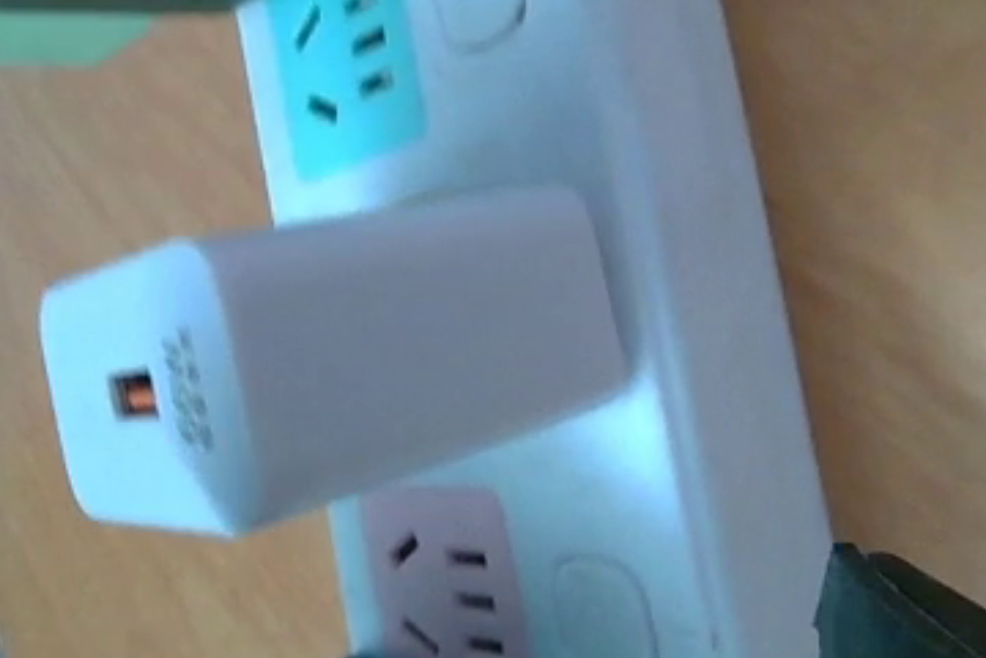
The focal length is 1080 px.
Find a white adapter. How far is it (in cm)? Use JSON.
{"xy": [250, 379], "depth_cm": 10.2}
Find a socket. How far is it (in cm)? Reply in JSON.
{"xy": [560, 4], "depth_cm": 13.2}
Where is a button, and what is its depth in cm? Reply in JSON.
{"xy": [598, 593], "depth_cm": 13.7}
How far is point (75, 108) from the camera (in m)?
0.313
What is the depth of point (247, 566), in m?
0.265
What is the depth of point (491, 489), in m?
0.150
